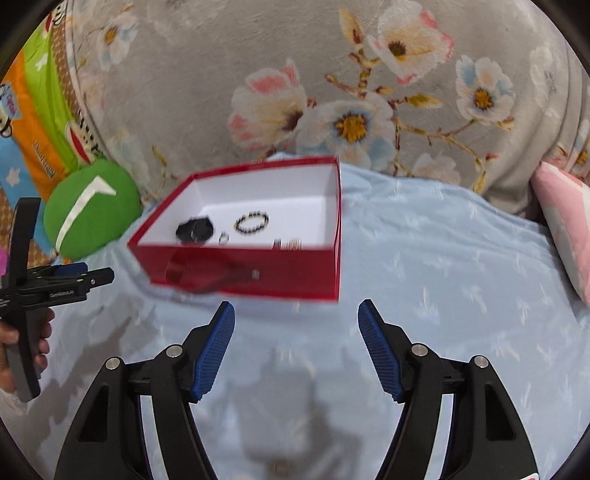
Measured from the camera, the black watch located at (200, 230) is 395 millimetres away.
